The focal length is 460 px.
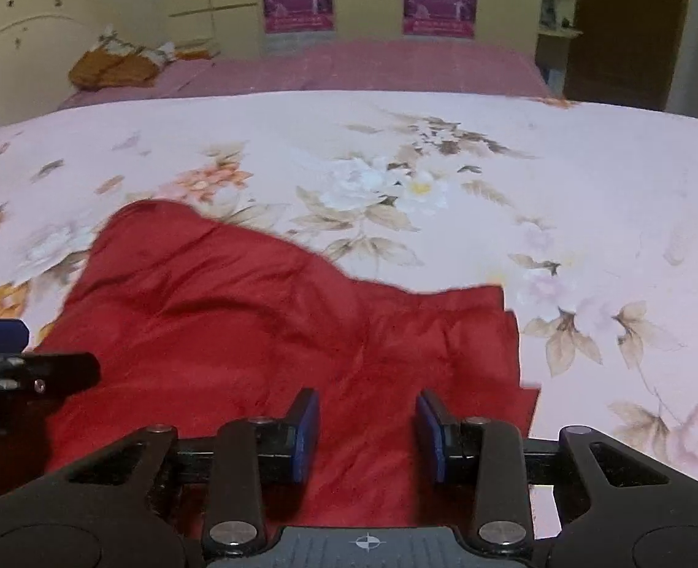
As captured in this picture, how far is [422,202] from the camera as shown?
388mm

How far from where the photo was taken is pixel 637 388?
0.757 feet

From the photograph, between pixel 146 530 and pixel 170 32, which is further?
pixel 170 32

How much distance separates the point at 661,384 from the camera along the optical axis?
23.0 cm

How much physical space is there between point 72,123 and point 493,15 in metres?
2.190

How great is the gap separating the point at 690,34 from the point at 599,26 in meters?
0.712

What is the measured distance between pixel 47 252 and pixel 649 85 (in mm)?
3315

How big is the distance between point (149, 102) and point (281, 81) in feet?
3.329

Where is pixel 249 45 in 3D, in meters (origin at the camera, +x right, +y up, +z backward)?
(-0.563, 1.321, -2.266)

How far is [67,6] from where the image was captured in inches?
52.77

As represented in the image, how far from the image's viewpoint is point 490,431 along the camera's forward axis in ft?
0.295

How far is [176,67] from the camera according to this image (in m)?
1.804

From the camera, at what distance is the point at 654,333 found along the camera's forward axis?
26.2cm

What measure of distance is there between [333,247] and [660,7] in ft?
10.260

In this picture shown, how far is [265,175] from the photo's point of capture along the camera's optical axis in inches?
17.04

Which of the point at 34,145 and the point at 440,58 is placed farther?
the point at 440,58

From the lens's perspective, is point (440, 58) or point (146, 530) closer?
point (146, 530)

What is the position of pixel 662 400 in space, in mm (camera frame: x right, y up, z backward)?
(187, -70, -222)

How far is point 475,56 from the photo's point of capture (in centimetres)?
171.3

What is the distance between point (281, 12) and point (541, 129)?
7.051 feet

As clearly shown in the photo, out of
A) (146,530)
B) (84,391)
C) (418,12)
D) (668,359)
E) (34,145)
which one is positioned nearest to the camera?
(146,530)

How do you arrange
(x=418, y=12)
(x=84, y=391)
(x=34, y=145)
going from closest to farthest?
1. (x=84, y=391)
2. (x=34, y=145)
3. (x=418, y=12)

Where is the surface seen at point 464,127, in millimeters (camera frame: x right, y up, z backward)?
(135, 187, -511)
